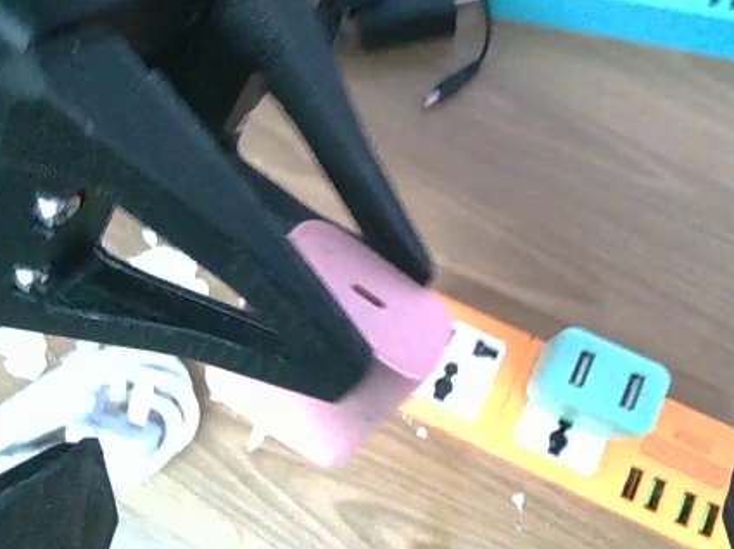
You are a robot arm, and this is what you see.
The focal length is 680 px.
### Is it correct to say that the orange power strip sits nearer to the camera than the pink plug?
no

### If the photo were rotated 180 degrees, would the orange power strip be to the left or right of the pink plug?
left

### If a detector's box slid from the orange power strip onto the pink plug by mistake, did it slide right or left?
left

### If the image is covered over from the bottom upward, is the orange power strip hidden before the pink plug?
yes

